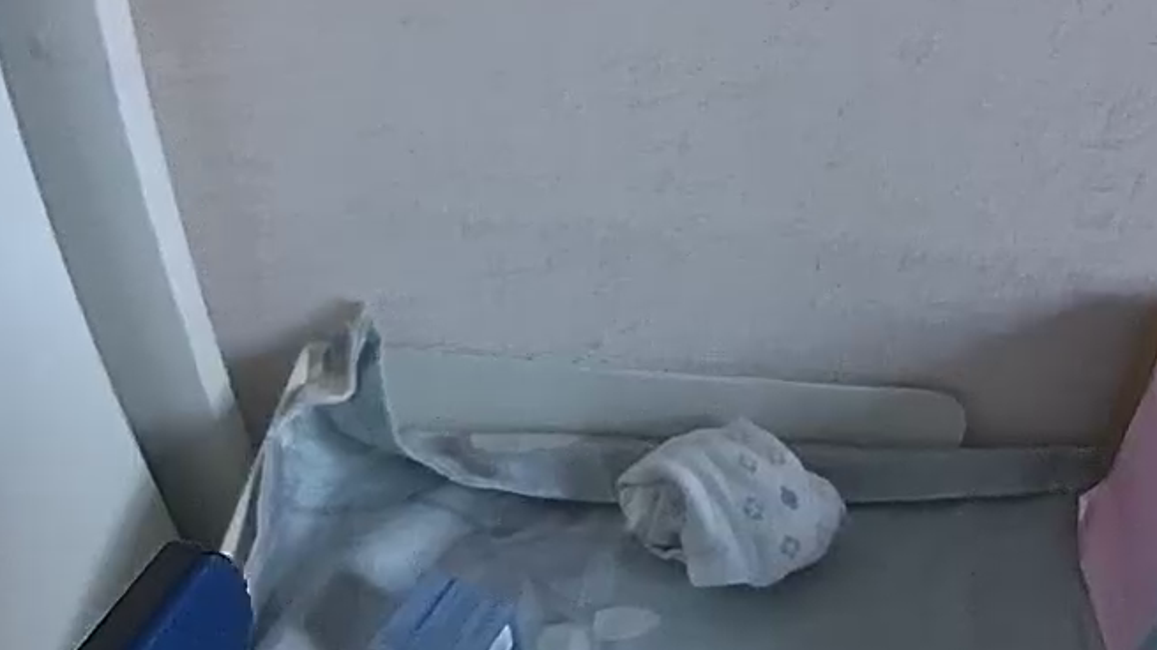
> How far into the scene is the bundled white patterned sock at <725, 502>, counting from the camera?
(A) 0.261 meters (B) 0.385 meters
B
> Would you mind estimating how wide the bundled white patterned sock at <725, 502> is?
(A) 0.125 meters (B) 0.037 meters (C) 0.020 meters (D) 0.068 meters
D
